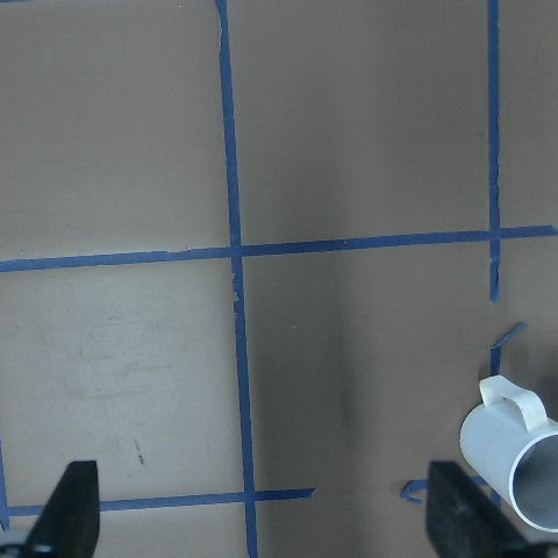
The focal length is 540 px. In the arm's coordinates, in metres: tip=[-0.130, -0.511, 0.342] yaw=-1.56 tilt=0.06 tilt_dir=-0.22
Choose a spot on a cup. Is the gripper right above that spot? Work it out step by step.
Cup: pixel (509, 452)
Where the gripper would land: (228, 323)
Offset right in the image ≈ 0.225 m
Offset up in the image ≈ -0.100 m
Image right, in the arm's axes = (cos(yaw), sin(yaw)) = (cos(-1.56), sin(-1.56)) = (0.011, -1.000)
Image up, in the arm's axes = (-sin(yaw), cos(yaw)) = (1.000, 0.011)
Move = offset right × image right + offset up × image up = 0.225 × (0.011, -1.000) + (-0.100) × (1.000, 0.011) = (-0.098, -0.226) m
New position = tip + move = (-0.130, -0.511) + (-0.098, -0.226) = (-0.228, -0.737) m
Length of the move = √((-0.098)² + (-0.226)²) = 0.246 m
Lined up (within 0.02 m)? 0.246 ≥ 0.02, so no
